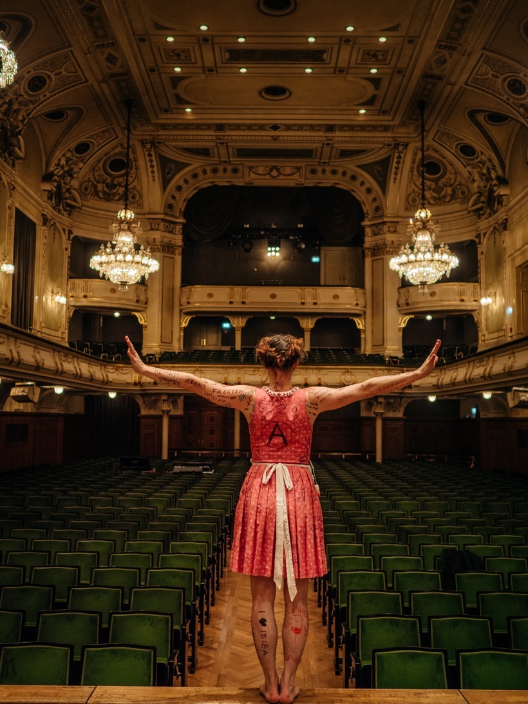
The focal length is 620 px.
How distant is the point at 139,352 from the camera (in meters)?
26.3

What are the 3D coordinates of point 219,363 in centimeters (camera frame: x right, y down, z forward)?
(-164, 43, 2288)

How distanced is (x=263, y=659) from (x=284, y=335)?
1.49 metres

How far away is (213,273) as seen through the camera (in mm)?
29531

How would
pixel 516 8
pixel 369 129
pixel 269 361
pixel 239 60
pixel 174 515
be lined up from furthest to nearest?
1. pixel 369 129
2. pixel 239 60
3. pixel 516 8
4. pixel 174 515
5. pixel 269 361

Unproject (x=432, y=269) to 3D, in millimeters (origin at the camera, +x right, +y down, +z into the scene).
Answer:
(4876, -2387, 17812)

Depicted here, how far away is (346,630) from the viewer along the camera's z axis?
4.97 m

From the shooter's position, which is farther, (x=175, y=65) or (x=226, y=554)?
(x=175, y=65)

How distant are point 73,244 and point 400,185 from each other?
13.7m

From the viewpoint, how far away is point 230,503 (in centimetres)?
1141

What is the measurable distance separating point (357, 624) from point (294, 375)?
60.4ft

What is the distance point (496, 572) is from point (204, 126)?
800 inches

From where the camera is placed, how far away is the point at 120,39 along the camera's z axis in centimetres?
1694

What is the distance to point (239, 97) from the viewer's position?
2084 cm

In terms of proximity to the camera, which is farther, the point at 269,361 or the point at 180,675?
the point at 180,675

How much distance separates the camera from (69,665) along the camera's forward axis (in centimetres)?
361

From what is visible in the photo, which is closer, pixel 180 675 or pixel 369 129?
pixel 180 675

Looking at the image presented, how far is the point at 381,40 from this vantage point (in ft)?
56.4

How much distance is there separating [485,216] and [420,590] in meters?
19.8

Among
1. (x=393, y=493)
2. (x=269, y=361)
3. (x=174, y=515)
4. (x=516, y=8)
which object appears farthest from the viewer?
(x=516, y=8)

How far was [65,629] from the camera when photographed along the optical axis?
169 inches

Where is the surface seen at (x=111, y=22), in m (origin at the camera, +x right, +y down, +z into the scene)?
(-3.99, -8.63, 16.12)

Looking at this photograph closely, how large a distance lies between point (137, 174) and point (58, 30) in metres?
9.22
